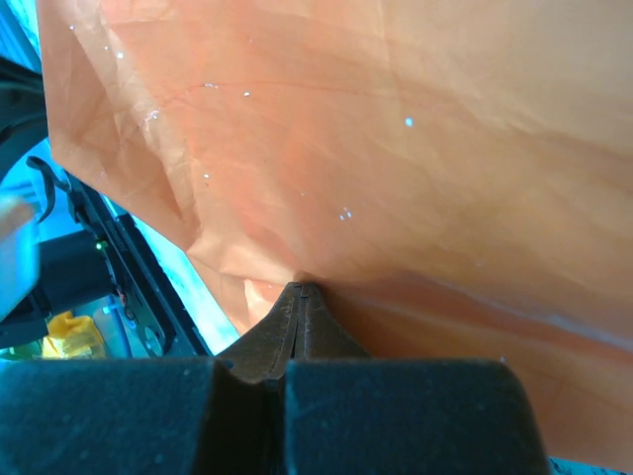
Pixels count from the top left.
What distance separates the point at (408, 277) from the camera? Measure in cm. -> 10.8 cm
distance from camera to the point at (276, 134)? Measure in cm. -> 13.0 cm
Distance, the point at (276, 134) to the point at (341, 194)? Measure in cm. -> 3.3 cm
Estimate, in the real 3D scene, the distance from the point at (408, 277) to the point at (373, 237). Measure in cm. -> 1.5 cm
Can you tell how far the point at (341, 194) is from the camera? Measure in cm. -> 11.7 cm
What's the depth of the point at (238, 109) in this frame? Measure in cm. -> 13.9 cm
